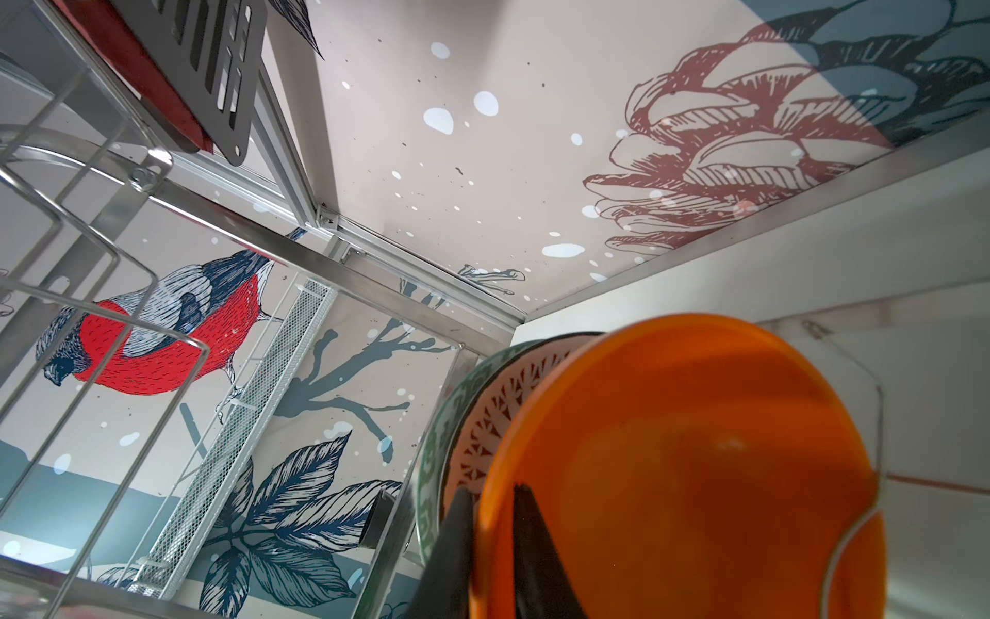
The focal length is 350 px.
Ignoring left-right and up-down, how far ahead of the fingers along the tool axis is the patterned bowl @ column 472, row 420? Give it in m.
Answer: 0.028
